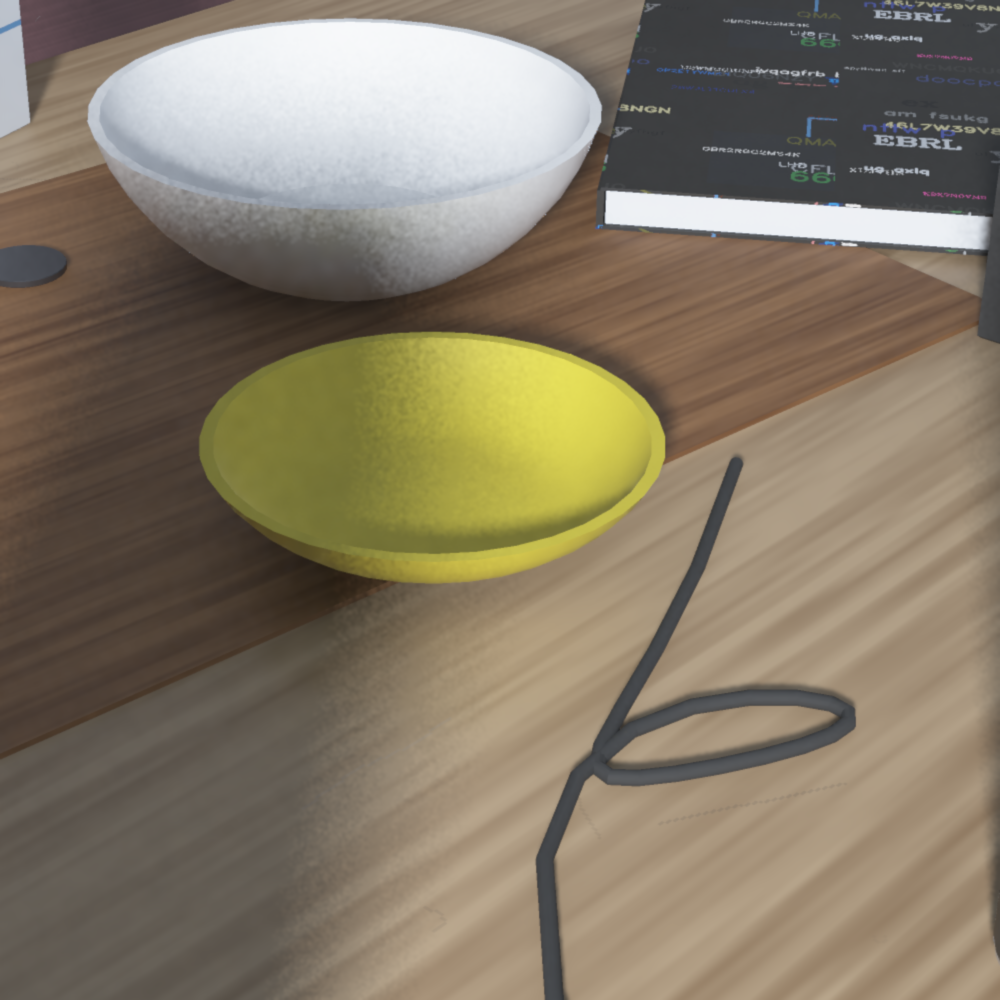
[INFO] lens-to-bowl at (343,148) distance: 0.675m
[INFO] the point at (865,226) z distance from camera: 0.649m
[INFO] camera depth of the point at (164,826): 0.432m
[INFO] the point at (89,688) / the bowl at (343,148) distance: 0.252m
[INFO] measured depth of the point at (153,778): 0.444m
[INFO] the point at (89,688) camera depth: 0.466m
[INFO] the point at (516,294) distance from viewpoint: 0.621m
